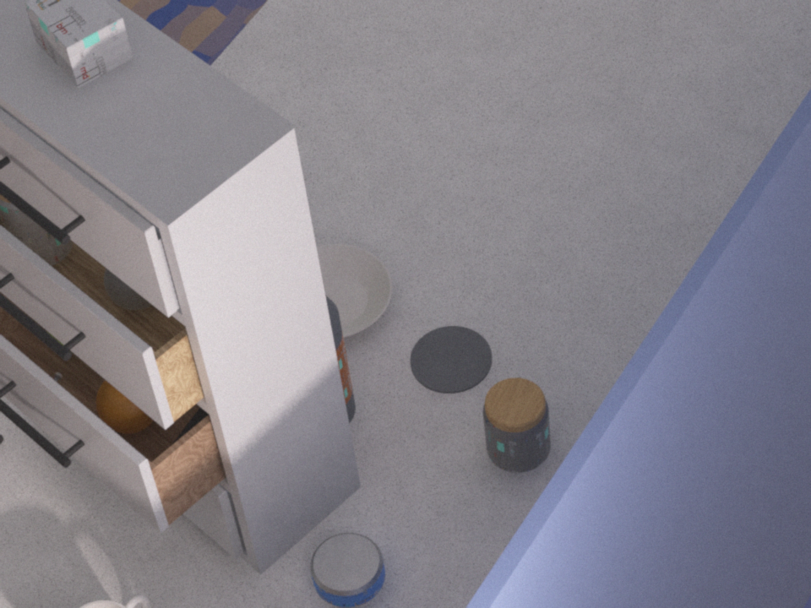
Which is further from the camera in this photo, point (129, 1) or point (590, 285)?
point (129, 1)

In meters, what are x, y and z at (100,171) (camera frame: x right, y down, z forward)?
(-0.297, -0.129, 2.128)

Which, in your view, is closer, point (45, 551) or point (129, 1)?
point (45, 551)

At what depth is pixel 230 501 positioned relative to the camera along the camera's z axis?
97.99 inches

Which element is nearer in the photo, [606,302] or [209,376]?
[209,376]

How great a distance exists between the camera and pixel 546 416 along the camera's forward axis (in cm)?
258.0

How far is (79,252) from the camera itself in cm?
247.0

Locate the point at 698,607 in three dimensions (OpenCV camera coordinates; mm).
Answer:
(386, 401, 2888)

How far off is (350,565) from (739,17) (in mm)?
1037

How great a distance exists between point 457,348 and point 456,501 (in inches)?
8.89

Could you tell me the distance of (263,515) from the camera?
2.504 meters

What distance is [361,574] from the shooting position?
252.0 centimetres

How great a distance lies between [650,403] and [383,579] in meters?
0.419

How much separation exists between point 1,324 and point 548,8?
0.975m

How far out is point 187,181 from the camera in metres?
2.109

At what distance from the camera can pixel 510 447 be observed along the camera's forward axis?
2.583 meters

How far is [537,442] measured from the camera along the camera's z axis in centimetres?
258.8
